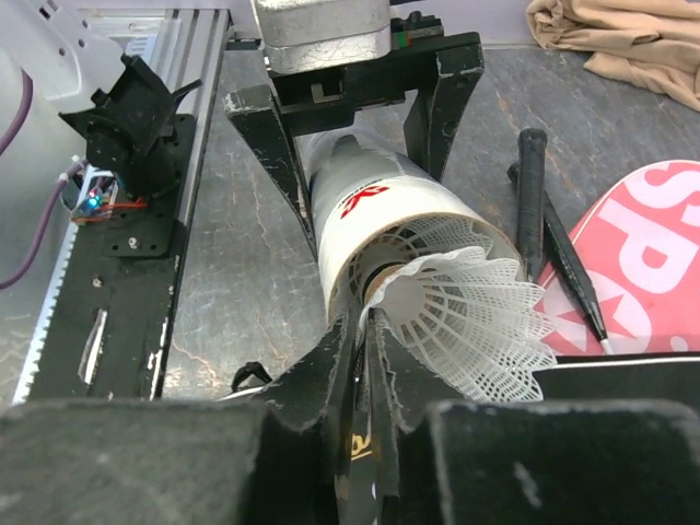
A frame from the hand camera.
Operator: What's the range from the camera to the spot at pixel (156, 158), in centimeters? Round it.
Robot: 49 centimeters.
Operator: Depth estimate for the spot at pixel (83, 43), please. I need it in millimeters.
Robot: 389 millimeters.
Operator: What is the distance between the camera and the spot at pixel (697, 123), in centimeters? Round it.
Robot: 58 centimeters.
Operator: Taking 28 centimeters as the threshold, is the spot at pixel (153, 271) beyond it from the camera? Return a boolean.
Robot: True
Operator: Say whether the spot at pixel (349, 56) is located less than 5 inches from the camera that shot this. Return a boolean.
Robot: False
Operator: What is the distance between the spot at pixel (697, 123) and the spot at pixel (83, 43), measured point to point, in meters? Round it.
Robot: 0.68 meters.
